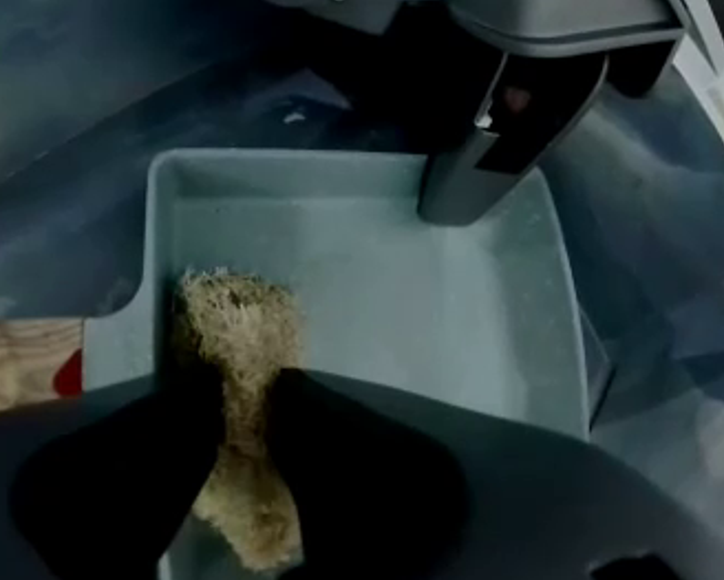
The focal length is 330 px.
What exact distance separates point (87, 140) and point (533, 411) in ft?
0.90

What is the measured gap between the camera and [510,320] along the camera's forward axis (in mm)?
199

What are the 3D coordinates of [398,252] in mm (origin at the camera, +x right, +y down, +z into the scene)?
(19, -19, 175)

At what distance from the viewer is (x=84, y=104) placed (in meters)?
0.09

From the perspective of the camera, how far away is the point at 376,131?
0.587 feet

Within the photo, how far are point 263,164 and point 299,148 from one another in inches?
1.81

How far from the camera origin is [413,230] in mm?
181

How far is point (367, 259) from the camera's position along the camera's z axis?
167mm

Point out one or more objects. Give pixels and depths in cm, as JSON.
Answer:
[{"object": "tan scrubber", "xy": [237, 323], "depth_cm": 10.4}]

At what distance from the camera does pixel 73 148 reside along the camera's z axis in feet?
0.34

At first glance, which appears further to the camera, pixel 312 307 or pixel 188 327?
pixel 312 307

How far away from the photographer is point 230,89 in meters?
0.14

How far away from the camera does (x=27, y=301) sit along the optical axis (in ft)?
0.30

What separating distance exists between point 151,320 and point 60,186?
8.5 centimetres

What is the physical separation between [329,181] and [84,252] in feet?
0.37

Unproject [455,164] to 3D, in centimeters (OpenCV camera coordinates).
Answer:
(3.5, -4.3, 11.7)

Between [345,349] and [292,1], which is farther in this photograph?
[345,349]

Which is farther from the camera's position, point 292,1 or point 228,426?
point 228,426
